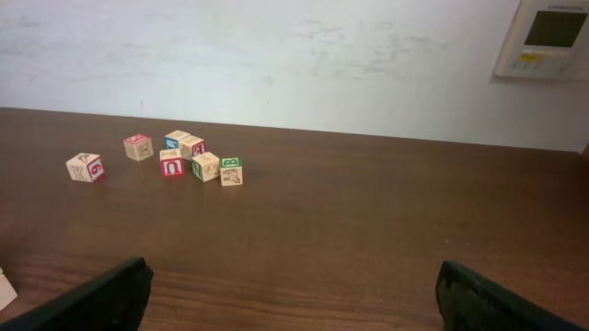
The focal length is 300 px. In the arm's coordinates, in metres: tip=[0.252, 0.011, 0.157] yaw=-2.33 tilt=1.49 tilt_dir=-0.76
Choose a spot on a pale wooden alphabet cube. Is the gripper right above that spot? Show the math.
Pale wooden alphabet cube: at (85, 165)
Spot straight below the gripper: below the image
Offset right in the image ~ -0.278 m
Offset up in the image ~ 0.285 m
Image right, in the arm's axes = (cos(yaw), sin(yaw)) = (cos(-2.33), sin(-2.33)) = (-0.688, -0.725)
Image up, in the arm's axes = (-sin(yaw), cos(yaw)) = (0.725, -0.688)
Move = offset right * image right + offset up * image up = -0.278 * (-0.688, -0.725) + 0.285 * (0.725, -0.688) = (0.398, 0.005) m
Target = tip + move = (0.252, 0.011) + (0.398, 0.005) = (0.650, 0.016) m
Distance to move = sqrt(0.398**2 + 0.005**2) = 0.398 m
Lined up (within 0.02 m)? 0.398 >= 0.02, so no
